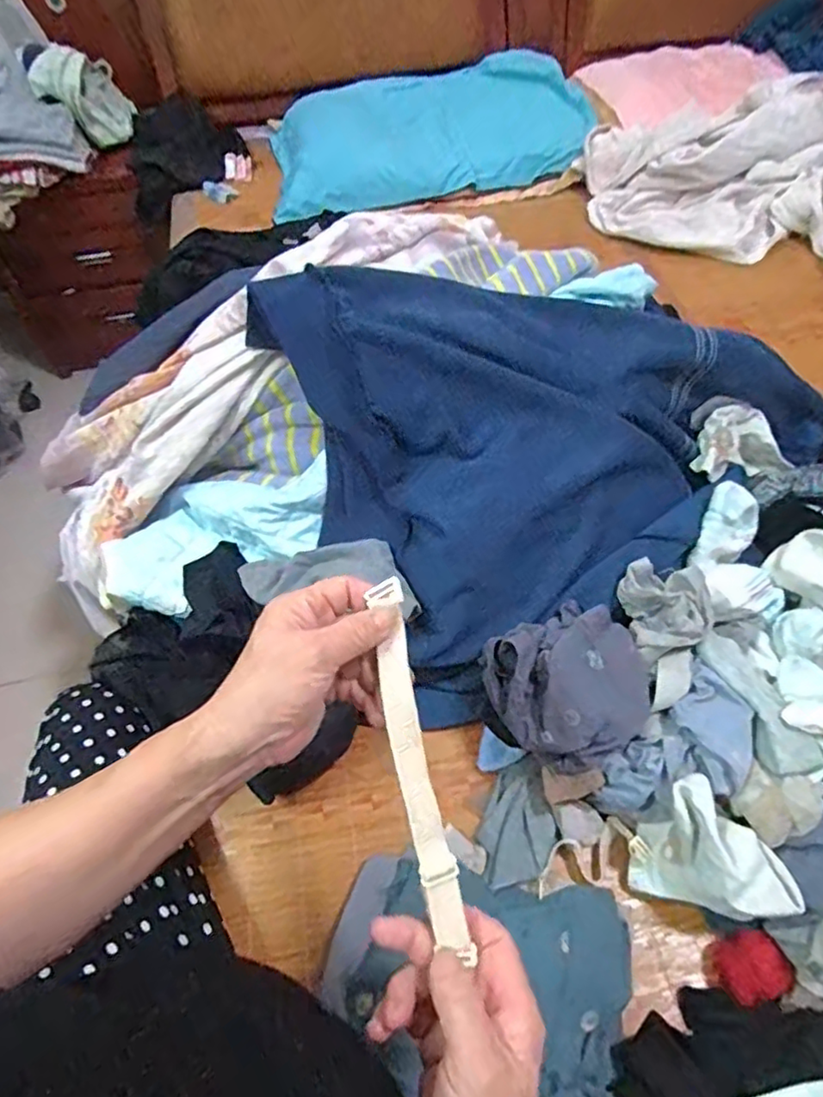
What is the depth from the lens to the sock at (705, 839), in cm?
52.4
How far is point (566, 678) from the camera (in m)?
0.550
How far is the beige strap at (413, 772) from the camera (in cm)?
36.5
